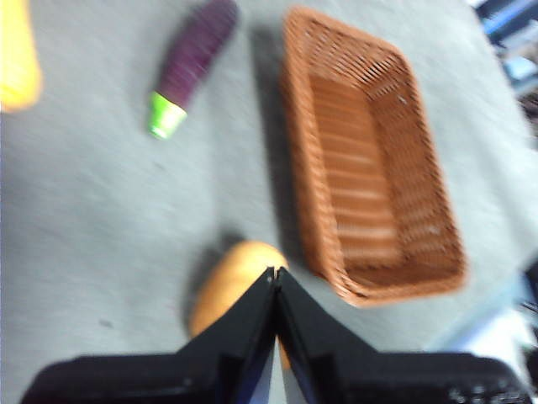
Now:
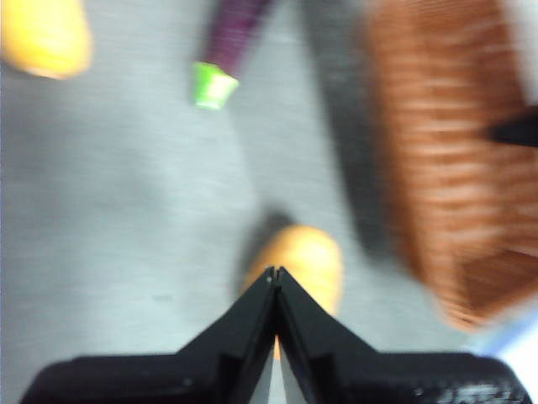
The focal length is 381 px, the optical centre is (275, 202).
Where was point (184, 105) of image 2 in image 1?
[136, 134]
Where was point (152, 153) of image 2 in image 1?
[104, 180]
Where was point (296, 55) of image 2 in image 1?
[242, 90]
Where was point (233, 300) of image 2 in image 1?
[181, 318]
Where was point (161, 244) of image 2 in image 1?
[112, 266]
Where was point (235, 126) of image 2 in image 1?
[185, 154]
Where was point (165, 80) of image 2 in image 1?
[117, 111]
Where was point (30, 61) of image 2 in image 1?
out of view
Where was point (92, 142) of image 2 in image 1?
[45, 169]
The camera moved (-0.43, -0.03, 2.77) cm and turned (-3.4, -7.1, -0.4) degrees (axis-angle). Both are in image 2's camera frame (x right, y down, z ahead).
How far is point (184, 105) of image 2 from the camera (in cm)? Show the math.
In image 1: (136, 134)
Lens distortion: small
Corrected for the turn = (136, 134) rotated by (3.4, 7.1, 0.4) degrees = (187, 113)
Shift in y = 113 - 105 = 8 px, too small to triangulate
Estimated depth ≈ 29.9 cm
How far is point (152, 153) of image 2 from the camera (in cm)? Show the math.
In image 1: (104, 180)
Lens distortion: small
Corrected for the turn = (104, 180) rotated by (3.4, 7.1, 0.4) degrees = (158, 158)
Shift in x = 158 - 152 = 6 px, too small to triangulate
Estimated depth ≈ 27.5 cm
